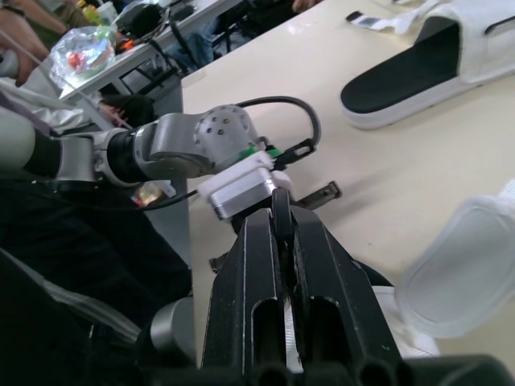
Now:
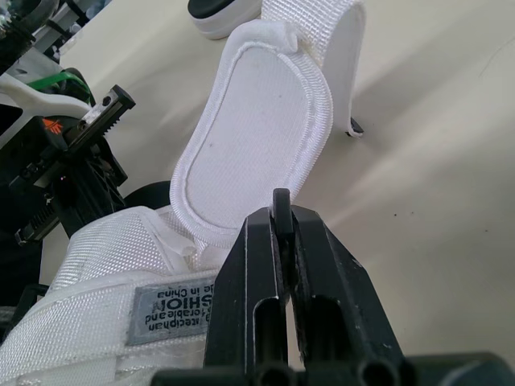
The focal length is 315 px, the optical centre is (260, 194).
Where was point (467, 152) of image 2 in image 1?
out of view
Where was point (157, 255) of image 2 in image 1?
hidden
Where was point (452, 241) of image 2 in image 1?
out of view
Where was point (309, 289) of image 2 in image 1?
on the gripper
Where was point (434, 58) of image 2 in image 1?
out of view
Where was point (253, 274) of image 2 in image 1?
on the gripper
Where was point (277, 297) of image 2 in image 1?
on the gripper
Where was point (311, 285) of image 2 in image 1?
on the gripper
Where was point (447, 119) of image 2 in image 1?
out of view
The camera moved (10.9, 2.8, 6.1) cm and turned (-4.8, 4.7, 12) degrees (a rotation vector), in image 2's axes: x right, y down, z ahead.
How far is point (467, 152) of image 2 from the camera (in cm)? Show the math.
Same point in image 1: out of view, so can't triangulate
Depth by eye ≈ 13.8 cm
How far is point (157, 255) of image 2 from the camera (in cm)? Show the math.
Same point in image 1: hidden, so can't triangulate
Depth by eye ≈ 11.7 cm
